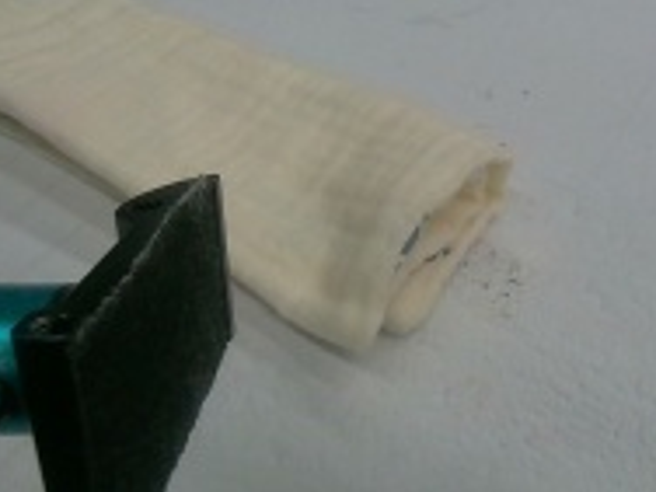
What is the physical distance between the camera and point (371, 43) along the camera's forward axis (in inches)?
10.90

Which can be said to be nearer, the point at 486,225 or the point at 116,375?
the point at 116,375

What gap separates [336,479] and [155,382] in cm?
9.4

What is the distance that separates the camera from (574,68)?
262 mm

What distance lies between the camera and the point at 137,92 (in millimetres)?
229

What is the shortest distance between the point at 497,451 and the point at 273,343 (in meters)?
0.060

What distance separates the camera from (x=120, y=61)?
0.784 ft

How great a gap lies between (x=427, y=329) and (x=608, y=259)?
2.20 inches

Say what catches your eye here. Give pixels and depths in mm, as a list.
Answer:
- cloth (204, 141): 216 mm

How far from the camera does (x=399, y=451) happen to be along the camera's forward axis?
0.563ft

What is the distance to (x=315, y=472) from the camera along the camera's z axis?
17.0 cm

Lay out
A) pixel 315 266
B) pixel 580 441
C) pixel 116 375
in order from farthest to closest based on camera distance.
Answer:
pixel 315 266, pixel 580 441, pixel 116 375

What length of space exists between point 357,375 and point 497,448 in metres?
0.037

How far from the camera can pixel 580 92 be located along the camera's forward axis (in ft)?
0.827

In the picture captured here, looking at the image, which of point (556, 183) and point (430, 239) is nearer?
point (430, 239)

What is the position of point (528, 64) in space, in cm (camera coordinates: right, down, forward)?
(7.3, -6.6, 26.5)

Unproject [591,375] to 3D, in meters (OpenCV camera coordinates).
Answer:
(0.064, 0.031, 0.180)

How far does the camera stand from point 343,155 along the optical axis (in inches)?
8.06
